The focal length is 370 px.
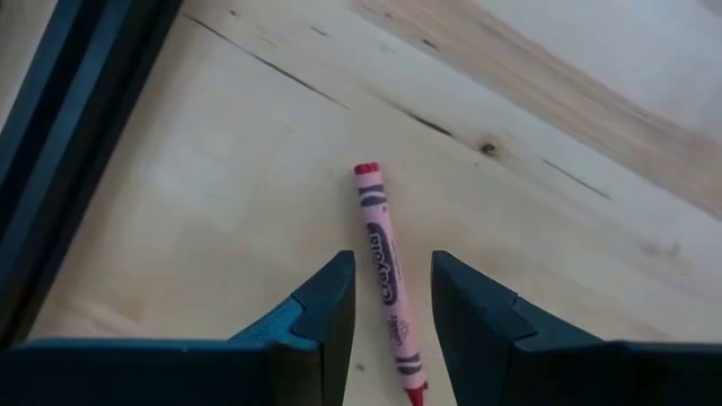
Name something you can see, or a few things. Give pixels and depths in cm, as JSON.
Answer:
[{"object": "red crayon", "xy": [385, 262], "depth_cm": 12.2}]

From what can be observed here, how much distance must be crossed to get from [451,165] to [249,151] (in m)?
0.070

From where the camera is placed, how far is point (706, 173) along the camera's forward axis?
124 mm

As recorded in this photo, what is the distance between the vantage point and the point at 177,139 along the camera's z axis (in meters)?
0.126

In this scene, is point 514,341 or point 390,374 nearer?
point 514,341

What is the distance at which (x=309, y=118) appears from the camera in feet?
0.408

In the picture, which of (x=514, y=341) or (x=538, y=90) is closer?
(x=514, y=341)

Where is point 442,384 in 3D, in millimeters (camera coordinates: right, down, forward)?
(29, 66, 135)

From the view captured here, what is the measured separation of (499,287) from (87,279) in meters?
0.141

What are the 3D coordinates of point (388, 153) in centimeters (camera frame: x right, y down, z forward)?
(0.9, -1.8, 12.5)

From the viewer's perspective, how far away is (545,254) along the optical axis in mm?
128

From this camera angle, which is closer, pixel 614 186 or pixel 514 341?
pixel 514 341

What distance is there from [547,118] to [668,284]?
7.4cm

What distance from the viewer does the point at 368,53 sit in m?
0.122

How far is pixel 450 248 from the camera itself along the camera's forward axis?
128mm

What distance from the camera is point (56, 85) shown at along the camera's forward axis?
11.3 cm

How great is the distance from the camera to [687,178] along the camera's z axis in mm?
124
